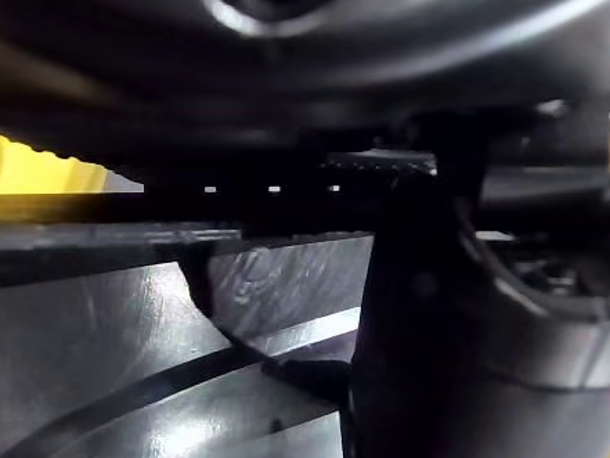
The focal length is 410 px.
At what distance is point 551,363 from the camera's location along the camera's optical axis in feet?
0.166

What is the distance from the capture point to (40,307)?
2.42 inches

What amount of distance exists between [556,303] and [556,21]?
3.0cm

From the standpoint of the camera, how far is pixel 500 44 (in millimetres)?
48

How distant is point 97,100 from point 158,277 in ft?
0.099

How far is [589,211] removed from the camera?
60 millimetres

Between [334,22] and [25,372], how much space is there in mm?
68

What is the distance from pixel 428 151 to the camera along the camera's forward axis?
0.067 m

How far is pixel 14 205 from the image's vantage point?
0.061 m

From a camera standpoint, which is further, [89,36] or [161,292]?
[161,292]

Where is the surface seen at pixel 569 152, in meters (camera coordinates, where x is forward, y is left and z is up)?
(0.058, -0.034, 0.010)

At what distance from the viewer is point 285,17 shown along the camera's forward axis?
0.046m

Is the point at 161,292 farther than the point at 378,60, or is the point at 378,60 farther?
the point at 161,292

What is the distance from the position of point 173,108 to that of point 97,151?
0.017m

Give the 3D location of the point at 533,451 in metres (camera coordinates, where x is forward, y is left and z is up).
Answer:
(0.057, -0.031, -0.030)

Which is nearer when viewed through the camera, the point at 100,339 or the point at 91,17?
the point at 91,17

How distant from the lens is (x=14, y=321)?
0.197 ft

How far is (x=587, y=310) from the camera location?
49 mm

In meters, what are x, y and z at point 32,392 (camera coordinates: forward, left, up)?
(0.063, 0.045, -0.027)

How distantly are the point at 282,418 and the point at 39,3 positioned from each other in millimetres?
82
